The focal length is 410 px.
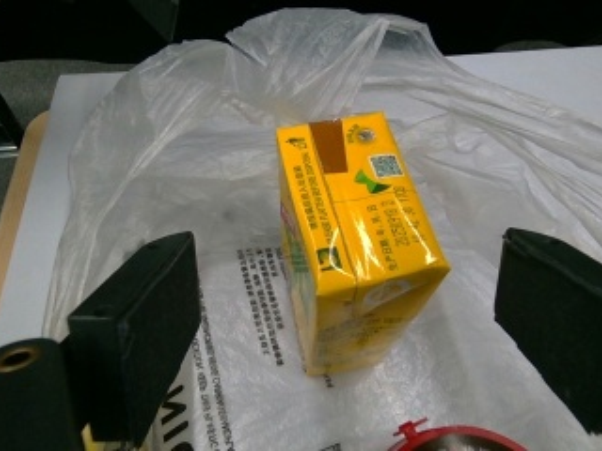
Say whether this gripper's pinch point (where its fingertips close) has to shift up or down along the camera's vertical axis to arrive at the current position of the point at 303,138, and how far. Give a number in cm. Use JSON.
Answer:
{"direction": "up", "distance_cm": 3.6}

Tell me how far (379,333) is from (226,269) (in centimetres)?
10.4

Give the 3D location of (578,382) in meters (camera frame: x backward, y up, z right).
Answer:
(-0.071, -0.028, 0.050)

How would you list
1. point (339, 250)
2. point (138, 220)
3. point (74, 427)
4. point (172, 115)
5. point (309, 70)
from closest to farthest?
point (74, 427), point (339, 250), point (309, 70), point (172, 115), point (138, 220)

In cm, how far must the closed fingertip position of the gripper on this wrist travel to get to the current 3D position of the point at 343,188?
2.4

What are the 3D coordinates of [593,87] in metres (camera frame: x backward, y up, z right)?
(-0.321, 0.112, 0.236)

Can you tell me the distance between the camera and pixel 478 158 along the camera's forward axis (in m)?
0.181

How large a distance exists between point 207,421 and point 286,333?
0.179ft

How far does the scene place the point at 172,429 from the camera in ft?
0.613

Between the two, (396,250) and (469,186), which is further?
(469,186)

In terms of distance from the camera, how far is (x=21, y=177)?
282 millimetres

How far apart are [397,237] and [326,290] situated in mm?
26

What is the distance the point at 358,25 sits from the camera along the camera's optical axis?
0.147 meters

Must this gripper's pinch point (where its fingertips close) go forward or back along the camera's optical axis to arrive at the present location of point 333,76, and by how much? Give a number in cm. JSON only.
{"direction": "forward", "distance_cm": 3.1}

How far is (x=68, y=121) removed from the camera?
28.9cm

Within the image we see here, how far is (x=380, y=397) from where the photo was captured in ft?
0.635

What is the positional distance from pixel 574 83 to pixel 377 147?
0.286m

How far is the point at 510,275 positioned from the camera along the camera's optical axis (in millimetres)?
88

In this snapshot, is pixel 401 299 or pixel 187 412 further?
pixel 187 412

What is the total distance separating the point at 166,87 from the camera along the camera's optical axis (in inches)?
6.89

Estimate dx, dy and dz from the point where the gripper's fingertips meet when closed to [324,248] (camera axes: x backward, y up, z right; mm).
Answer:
(-5, 0, -6)

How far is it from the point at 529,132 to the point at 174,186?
0.157 m

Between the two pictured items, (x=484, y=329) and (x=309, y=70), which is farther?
(x=484, y=329)

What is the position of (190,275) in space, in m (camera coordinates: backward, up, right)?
(-0.089, -0.011, -0.024)

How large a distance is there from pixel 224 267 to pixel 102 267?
6.4 cm

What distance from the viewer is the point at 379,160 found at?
133mm

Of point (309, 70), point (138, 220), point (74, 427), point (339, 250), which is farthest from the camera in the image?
point (138, 220)
